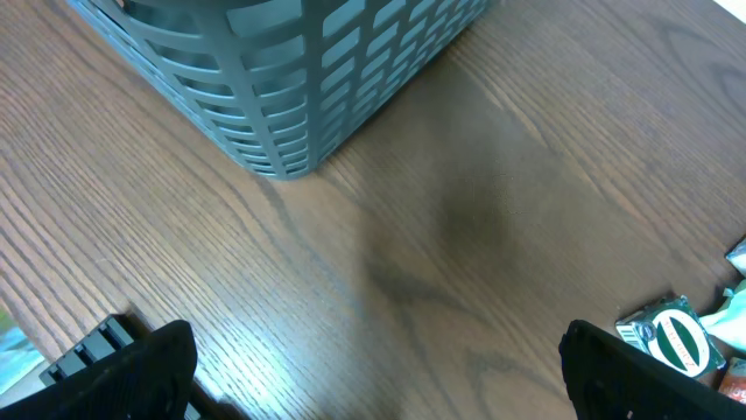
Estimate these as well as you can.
Euclidean distance, fingertips → the basket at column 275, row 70?
[1] 7.6 in
[2] 11.5 in
[3] 5.1 in
-> 3
